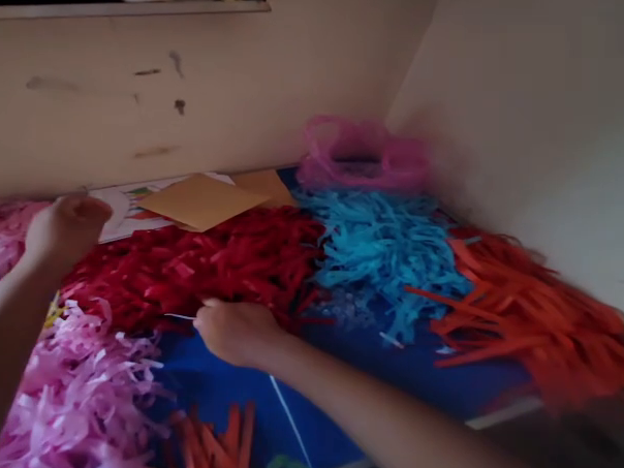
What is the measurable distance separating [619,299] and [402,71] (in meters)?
0.624

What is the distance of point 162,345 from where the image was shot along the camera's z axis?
0.410 meters

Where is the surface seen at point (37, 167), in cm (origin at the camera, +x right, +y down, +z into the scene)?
(-47.0, -14.6, 46.9)

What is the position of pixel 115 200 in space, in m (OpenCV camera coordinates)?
(-0.371, -0.080, 0.558)

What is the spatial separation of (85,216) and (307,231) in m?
0.325

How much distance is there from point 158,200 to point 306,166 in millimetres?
302

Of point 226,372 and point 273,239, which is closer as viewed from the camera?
point 226,372

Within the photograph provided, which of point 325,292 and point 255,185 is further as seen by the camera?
point 255,185

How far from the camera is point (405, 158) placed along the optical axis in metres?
0.641

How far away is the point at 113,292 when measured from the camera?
0.406m

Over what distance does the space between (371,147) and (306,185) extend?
15.6 centimetres

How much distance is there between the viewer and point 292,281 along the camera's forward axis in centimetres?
47.6

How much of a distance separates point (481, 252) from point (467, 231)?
0.106 metres

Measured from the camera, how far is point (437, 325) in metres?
0.492

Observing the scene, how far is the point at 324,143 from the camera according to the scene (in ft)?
1.734

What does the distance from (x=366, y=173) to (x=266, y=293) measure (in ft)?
1.361

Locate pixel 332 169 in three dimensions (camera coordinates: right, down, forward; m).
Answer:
(0.035, -0.149, 0.569)

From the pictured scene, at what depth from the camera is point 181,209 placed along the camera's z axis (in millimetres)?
550

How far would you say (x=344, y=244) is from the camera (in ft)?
1.653

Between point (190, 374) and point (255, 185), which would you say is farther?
point (255, 185)

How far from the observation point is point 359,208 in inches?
21.65
